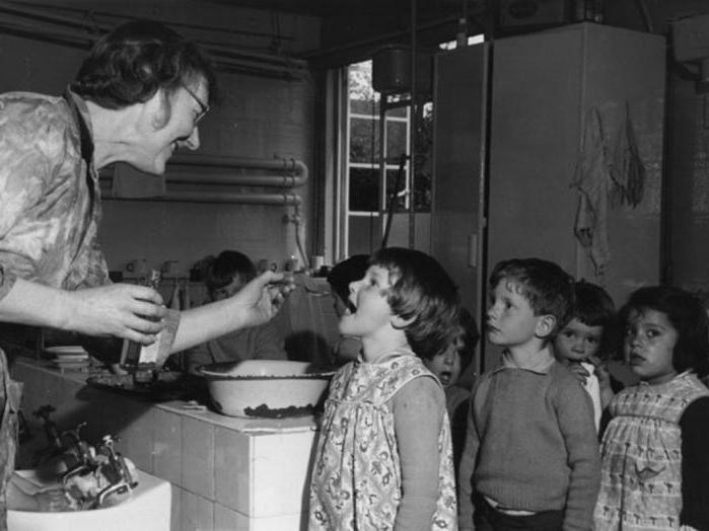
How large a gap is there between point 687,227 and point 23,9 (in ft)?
15.4

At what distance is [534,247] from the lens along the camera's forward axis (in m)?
5.18

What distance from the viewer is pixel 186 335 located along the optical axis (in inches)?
79.6

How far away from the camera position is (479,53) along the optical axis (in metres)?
5.48

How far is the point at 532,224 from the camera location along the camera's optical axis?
204 inches

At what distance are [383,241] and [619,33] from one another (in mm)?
2226

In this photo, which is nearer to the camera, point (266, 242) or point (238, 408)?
point (238, 408)

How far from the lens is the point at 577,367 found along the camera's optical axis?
3017mm

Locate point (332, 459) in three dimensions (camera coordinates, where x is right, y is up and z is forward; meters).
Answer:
(-0.05, -0.47, 2.27)

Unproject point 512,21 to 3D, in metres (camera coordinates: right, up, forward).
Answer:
(0.97, 1.49, 5.70)

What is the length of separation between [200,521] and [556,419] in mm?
999

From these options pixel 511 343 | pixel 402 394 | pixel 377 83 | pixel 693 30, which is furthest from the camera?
pixel 377 83

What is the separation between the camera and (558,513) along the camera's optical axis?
2.43 meters

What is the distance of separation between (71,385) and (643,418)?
2003 millimetres

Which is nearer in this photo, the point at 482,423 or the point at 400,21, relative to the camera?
the point at 482,423

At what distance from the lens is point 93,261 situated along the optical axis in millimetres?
1976

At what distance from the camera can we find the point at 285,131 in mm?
7950

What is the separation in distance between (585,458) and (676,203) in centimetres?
333

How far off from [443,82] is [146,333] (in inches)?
178

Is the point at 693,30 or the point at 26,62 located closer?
the point at 693,30

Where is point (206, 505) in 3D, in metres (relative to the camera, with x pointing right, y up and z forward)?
(-0.40, -0.64, 2.50)

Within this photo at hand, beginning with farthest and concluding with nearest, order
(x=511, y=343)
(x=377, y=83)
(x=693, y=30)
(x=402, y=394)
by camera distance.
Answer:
(x=377, y=83) → (x=693, y=30) → (x=511, y=343) → (x=402, y=394)

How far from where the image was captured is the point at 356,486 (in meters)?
2.21
